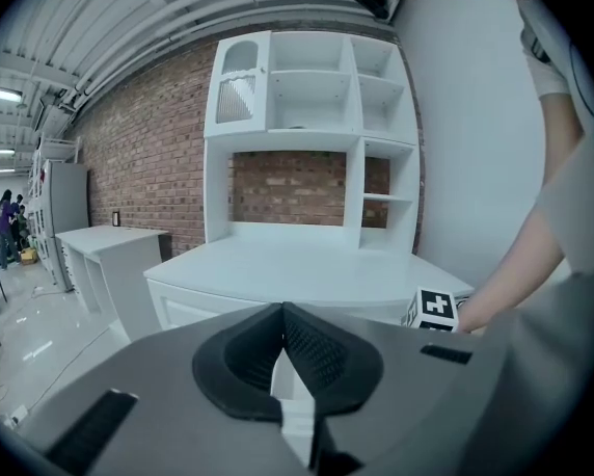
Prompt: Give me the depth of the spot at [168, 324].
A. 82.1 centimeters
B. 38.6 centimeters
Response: B. 38.6 centimeters

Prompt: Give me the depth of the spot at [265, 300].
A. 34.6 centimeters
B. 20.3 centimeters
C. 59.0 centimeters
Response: A. 34.6 centimeters

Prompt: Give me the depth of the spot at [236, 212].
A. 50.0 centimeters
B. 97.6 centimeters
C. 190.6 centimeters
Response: B. 97.6 centimeters

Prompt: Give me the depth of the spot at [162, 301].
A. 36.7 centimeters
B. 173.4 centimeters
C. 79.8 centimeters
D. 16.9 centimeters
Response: A. 36.7 centimeters

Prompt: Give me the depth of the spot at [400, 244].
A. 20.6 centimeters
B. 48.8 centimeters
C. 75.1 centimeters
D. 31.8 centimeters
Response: C. 75.1 centimeters

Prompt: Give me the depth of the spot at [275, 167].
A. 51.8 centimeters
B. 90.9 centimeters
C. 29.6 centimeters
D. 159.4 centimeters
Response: B. 90.9 centimeters

